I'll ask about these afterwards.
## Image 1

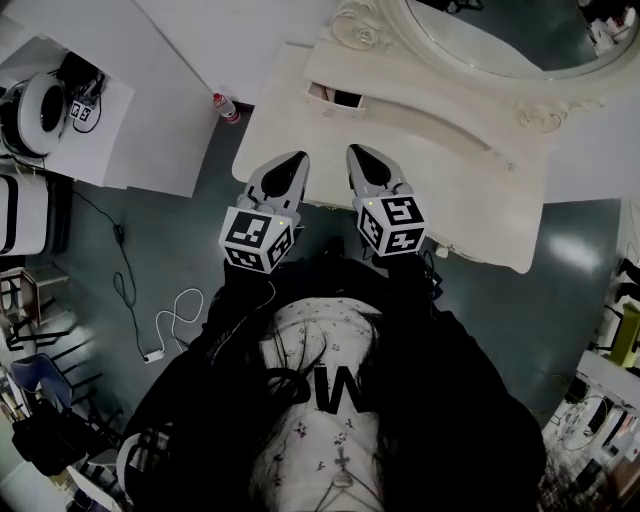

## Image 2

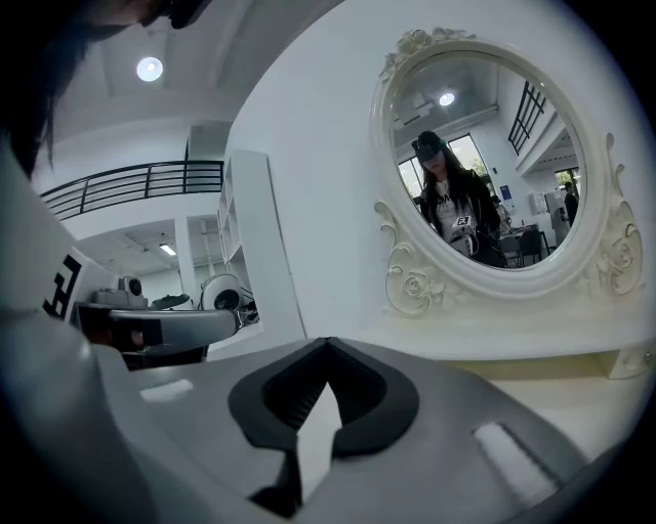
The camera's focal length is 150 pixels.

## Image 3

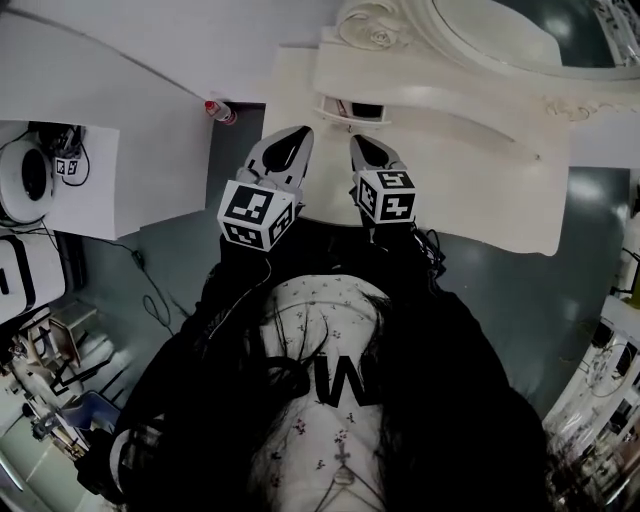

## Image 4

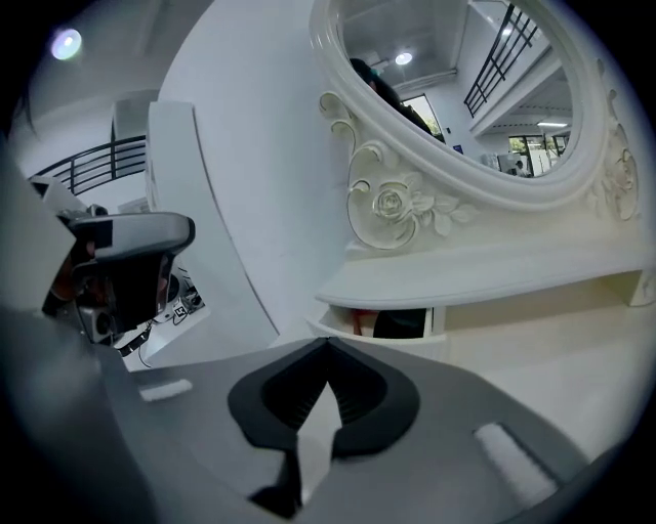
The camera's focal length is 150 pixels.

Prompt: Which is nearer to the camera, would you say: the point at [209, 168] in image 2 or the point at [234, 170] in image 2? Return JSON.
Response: {"estimate": "point at [234, 170] in image 2"}

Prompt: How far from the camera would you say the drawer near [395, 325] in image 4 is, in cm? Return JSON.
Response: {"estimate_cm": 18}

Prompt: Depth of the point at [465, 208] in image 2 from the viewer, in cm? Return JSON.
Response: {"estimate_cm": 26}

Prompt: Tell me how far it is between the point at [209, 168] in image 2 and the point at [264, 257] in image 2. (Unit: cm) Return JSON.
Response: {"estimate_cm": 329}

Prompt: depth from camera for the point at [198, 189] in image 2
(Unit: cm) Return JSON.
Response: {"estimate_cm": 233}

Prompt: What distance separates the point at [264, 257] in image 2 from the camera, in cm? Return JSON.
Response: {"estimate_cm": 85}

